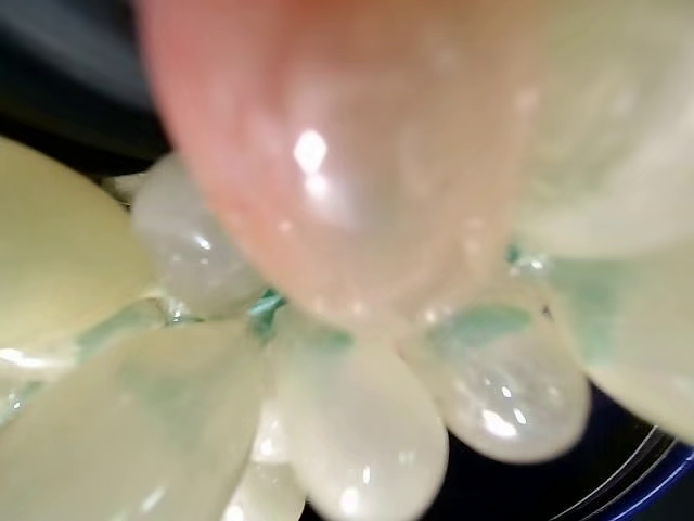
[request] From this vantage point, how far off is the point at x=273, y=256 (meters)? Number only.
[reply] 0.053
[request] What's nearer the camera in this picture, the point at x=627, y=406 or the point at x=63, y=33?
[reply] point at x=63, y=33
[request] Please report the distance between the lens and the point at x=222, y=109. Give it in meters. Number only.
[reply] 0.047
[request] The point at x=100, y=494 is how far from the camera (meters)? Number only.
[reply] 0.041
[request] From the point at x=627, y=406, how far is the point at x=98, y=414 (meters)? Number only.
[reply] 0.091
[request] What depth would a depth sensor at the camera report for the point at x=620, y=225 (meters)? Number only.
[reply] 0.055
